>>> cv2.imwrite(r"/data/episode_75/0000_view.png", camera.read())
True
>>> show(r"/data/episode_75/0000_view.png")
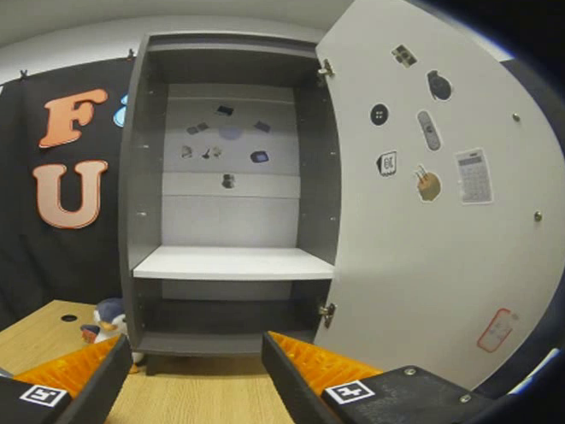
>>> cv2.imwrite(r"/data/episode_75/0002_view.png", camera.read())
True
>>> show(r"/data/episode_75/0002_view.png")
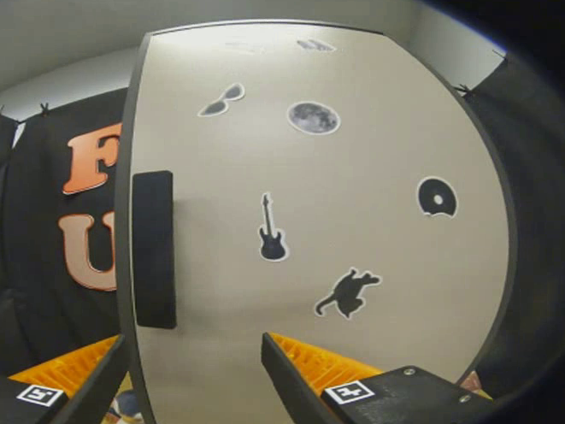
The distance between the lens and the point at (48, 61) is 1.229 m.
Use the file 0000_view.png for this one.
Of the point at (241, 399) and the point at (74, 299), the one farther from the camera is the point at (74, 299).
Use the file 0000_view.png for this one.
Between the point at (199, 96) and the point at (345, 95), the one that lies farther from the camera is the point at (199, 96).
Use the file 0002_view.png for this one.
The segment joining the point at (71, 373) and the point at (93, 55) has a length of 2.485 m.
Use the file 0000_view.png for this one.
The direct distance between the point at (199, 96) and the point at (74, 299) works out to 0.937 m.
